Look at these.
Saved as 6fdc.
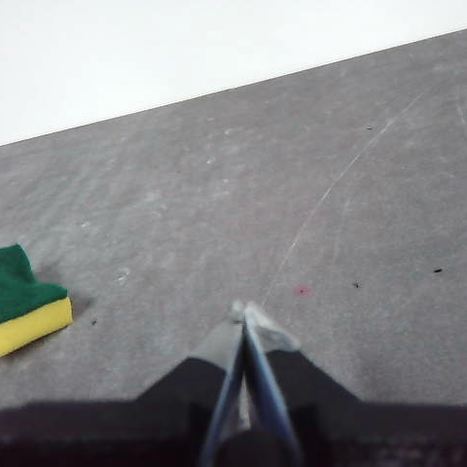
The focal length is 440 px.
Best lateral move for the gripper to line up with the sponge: left.
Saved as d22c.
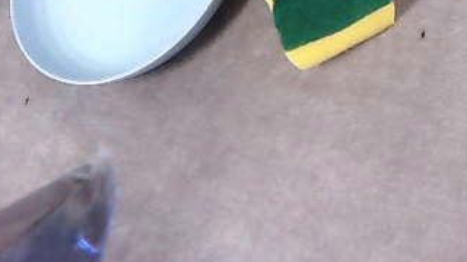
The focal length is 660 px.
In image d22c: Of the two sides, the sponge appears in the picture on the right.
